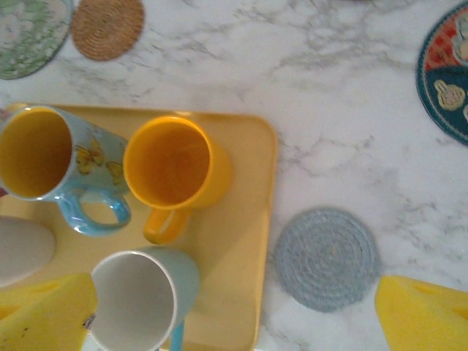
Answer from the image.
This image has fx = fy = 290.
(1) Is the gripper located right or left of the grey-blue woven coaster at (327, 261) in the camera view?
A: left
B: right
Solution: A
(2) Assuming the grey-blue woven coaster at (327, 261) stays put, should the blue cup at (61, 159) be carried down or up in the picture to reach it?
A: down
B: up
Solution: A
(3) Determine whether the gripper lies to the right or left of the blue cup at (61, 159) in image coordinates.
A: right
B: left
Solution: A
